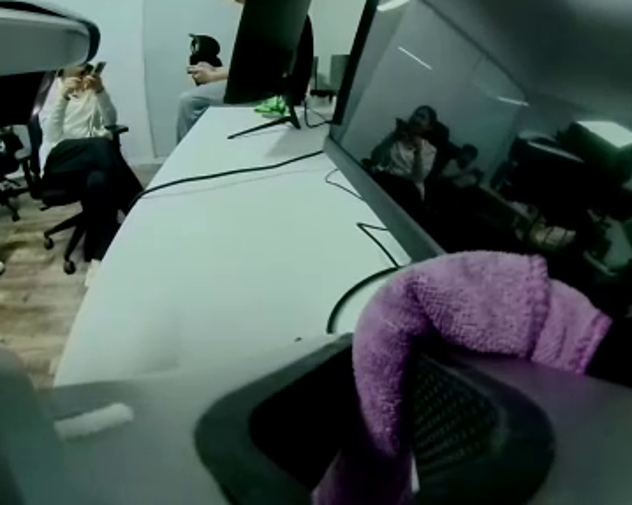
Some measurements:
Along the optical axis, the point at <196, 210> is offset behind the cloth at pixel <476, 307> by 31.4 centimeters.
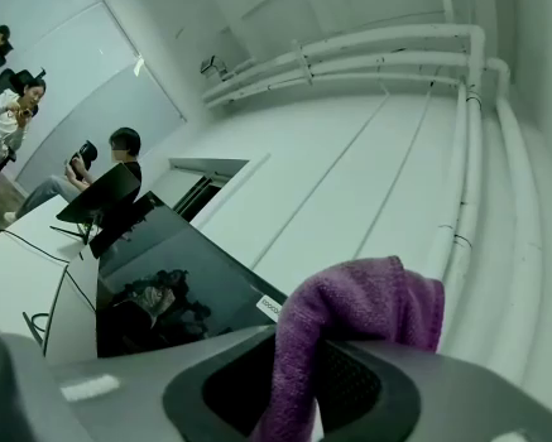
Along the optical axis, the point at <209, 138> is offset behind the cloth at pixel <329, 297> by 232.5 centimeters.
